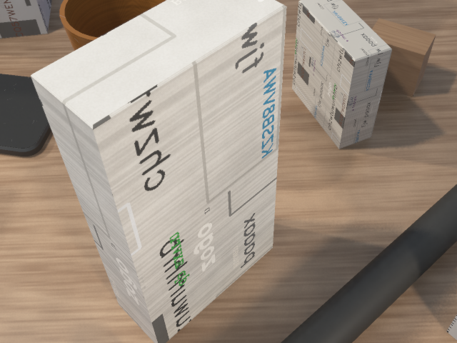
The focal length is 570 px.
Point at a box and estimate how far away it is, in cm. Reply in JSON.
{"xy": [174, 149], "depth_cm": 21.9}
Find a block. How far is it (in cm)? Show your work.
Location: (405, 55)
Opposite edges: (387, 88), (406, 25)
Span in pixels = √((406 - 387)² + (88 - 25)²) = 66 px
Actual span ≈ 4.8 cm
Distance from the camera = focal length × actual span / span in pixels = 570 × 4.8 / 66 = 41.5 cm
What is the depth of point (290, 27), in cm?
49.8
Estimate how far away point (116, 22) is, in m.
0.389
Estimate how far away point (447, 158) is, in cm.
39.7
